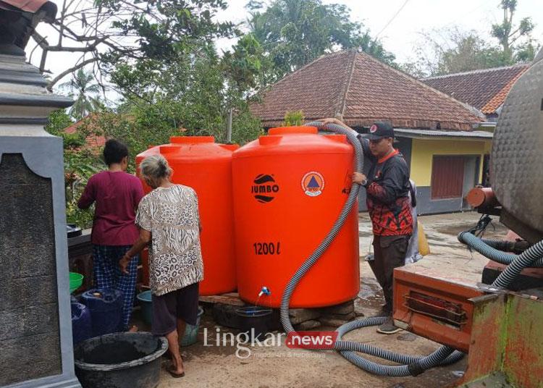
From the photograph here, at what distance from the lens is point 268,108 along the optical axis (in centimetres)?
1511

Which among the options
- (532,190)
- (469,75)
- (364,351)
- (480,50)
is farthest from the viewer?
(480,50)

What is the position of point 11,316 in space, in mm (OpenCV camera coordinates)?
(-1478, 697, 2713)

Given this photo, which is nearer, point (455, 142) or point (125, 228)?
point (125, 228)

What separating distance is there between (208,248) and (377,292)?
2140 mm

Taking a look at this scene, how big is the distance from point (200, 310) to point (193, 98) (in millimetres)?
4157

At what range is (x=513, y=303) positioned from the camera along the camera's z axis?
7.54 feet

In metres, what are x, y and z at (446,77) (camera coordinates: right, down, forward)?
(7.86, -5.23, 21.48)

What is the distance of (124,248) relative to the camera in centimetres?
393

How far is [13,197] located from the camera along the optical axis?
8.82 feet

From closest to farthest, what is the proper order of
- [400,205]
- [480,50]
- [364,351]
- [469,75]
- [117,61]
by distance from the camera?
[364,351]
[400,205]
[117,61]
[469,75]
[480,50]

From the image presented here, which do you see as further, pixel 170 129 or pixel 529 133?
pixel 170 129

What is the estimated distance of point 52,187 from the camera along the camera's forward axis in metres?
2.79

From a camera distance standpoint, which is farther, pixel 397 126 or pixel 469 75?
pixel 469 75

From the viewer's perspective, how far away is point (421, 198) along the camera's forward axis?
1369 centimetres

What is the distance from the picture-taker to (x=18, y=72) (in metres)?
2.75

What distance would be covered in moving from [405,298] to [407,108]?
1189 cm

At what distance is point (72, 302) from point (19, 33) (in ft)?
6.07

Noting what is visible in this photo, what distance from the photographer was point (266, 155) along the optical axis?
4.10 metres

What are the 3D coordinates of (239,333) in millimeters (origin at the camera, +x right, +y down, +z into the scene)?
(-292, 1262, 4324)

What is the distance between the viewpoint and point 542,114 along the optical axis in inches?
95.8

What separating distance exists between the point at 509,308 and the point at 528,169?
2.40ft

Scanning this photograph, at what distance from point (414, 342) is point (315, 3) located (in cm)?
2305
